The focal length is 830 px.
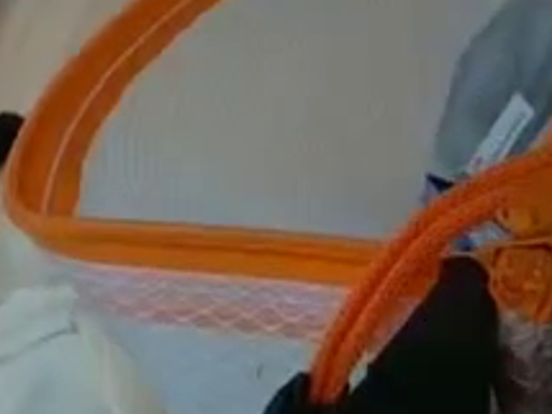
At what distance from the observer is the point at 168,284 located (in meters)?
0.14

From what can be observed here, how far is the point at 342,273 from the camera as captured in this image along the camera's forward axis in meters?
0.13

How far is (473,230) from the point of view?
0.367 feet

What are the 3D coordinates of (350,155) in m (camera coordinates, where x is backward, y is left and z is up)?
(-0.222, -0.020, 0.014)

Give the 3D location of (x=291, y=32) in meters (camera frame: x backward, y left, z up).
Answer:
(-0.232, -0.005, 0.049)

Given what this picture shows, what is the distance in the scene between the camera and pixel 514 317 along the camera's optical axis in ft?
0.29

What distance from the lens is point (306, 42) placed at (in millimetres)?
232

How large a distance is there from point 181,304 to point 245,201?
0.230ft

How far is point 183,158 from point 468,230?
114 mm

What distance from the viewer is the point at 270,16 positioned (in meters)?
0.23

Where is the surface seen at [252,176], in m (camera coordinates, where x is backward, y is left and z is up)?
(-0.216, 0.005, 0.008)

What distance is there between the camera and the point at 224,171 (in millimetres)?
215

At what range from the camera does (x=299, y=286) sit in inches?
5.18

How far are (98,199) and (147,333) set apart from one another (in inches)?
2.39

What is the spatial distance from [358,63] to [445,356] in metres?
0.17

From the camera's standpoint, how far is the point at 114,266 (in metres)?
0.15
